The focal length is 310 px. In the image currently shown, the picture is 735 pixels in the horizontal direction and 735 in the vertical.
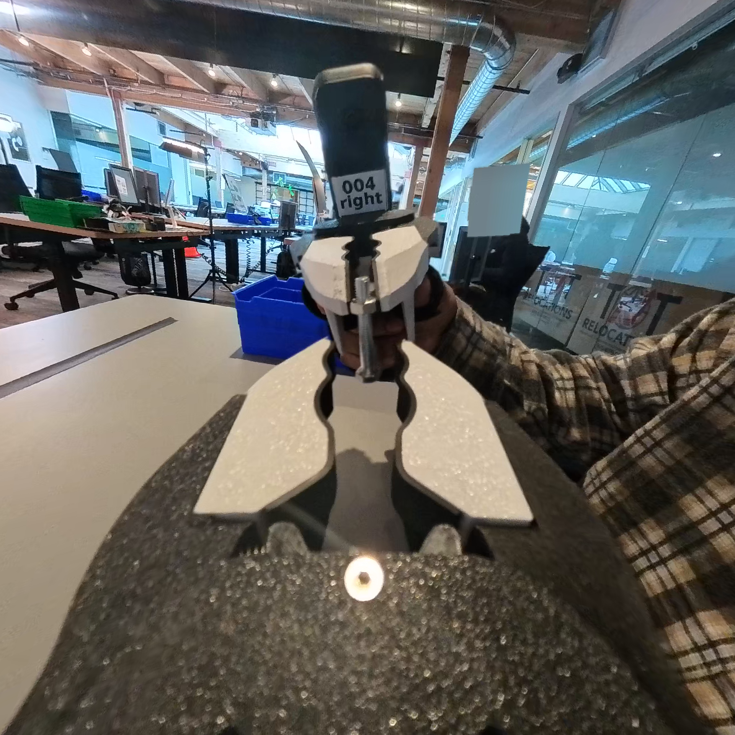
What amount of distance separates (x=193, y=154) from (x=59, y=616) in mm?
3327

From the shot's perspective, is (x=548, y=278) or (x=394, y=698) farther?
(x=548, y=278)

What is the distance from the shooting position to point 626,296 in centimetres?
254.5

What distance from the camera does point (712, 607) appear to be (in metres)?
0.234

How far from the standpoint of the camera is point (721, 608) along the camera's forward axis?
0.756ft

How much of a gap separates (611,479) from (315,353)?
0.312 m

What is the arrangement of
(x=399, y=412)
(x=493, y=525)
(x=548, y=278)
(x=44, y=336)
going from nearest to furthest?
(x=493, y=525) → (x=399, y=412) → (x=44, y=336) → (x=548, y=278)

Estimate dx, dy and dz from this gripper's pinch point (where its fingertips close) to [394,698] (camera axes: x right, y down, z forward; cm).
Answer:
(0.4, 5.1, -10.5)

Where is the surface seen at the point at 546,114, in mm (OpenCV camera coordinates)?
(2069, -2921, 3557)

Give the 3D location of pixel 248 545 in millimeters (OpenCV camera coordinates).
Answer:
(-23, 35, 61)

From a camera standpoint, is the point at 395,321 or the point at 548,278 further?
the point at 548,278

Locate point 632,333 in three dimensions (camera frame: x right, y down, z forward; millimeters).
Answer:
(2078, -269, 2421)

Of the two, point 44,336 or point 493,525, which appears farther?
point 44,336

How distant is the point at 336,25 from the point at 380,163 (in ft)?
13.442

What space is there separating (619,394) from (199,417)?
0.434 metres

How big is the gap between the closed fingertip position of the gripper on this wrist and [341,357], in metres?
0.087

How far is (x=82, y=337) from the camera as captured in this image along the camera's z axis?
19.27 inches

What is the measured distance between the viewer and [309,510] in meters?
0.071

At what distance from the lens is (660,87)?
246.0 centimetres

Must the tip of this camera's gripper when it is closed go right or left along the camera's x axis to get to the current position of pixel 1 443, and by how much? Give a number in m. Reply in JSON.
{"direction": "left", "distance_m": 0.329}

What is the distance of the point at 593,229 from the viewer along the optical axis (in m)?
3.098

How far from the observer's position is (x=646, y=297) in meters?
2.368

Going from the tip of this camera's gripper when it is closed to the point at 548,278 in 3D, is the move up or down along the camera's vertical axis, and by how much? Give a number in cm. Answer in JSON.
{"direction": "up", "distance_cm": 102.6}

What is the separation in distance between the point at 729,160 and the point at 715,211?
0.316m

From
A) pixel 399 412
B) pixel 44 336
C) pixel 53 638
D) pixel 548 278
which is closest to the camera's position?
pixel 399 412

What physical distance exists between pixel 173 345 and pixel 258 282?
0.594 ft

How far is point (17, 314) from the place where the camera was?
2261 mm
